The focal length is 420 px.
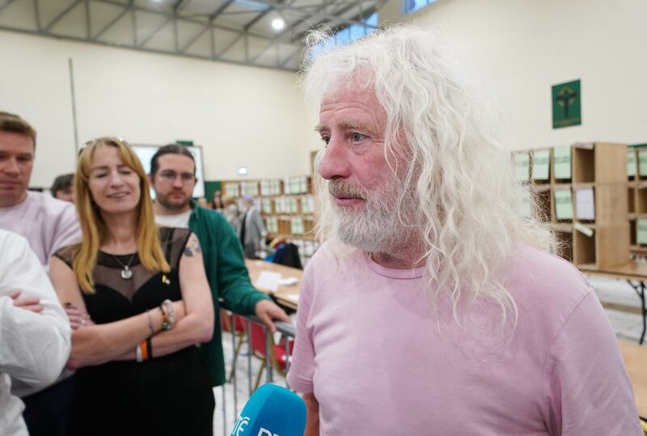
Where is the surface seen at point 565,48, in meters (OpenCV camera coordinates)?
(4.43, -3.09, 7.66)

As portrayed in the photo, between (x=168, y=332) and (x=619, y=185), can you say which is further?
(x=619, y=185)

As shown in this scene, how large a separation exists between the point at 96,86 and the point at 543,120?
10629mm

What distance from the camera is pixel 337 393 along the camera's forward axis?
93 centimetres

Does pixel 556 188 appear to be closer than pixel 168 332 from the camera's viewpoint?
No

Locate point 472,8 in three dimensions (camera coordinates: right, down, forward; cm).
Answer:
(323, -454, 907)

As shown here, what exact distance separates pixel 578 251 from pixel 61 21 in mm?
11981

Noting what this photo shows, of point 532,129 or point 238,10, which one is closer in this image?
point 532,129

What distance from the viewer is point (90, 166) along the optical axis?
1668 mm

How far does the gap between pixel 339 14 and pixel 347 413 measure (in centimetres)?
1298

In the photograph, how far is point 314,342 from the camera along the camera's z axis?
107 centimetres

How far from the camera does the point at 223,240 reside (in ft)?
7.05

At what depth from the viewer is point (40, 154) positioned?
1014 cm

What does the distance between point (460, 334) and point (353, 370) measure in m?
0.25

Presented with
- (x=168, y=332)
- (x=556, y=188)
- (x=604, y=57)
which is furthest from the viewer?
(x=604, y=57)

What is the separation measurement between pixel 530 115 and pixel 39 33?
11277 millimetres

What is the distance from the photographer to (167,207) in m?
2.27

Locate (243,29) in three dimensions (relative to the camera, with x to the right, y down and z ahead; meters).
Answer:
(-2.46, -5.76, 12.81)

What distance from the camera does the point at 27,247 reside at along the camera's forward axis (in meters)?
1.22

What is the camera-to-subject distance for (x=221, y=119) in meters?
12.8

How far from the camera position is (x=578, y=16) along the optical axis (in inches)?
293

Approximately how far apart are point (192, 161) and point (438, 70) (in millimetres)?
1822

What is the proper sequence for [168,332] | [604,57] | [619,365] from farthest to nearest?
[604,57] > [168,332] > [619,365]
